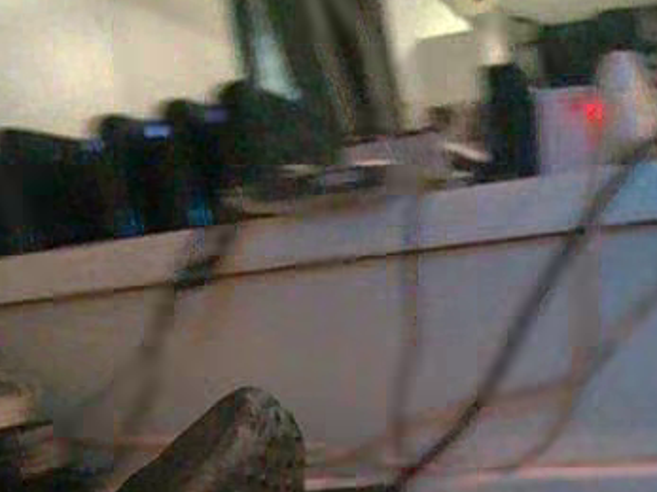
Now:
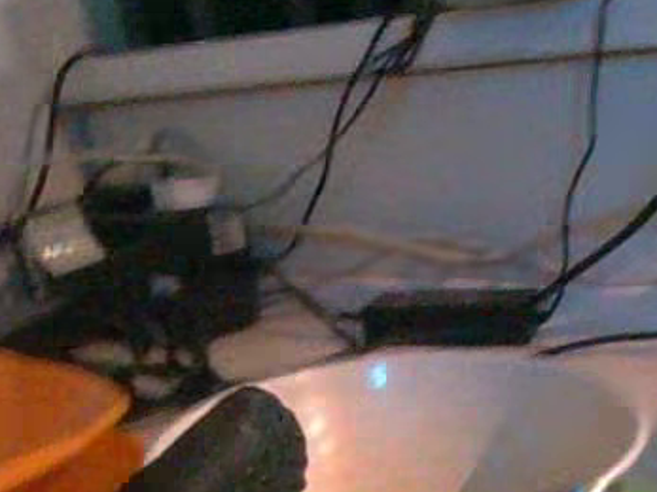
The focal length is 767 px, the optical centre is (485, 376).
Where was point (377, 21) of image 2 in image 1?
[196, 230]
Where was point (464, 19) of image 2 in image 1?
[280, 225]
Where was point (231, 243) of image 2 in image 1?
[45, 462]
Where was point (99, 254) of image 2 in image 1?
out of view
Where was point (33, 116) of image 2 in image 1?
out of view
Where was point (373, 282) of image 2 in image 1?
hidden
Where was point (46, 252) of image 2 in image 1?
out of view
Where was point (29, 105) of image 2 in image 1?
out of view
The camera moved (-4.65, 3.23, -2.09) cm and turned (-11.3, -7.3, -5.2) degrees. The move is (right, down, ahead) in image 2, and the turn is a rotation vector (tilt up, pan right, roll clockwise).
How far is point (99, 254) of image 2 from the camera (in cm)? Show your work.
Same point in image 1: out of view, so can't triangulate
Estimated depth ≈ 59.7 cm
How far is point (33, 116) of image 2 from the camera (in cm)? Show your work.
Same point in image 1: out of view, so can't triangulate
Estimated depth ≈ 69.3 cm
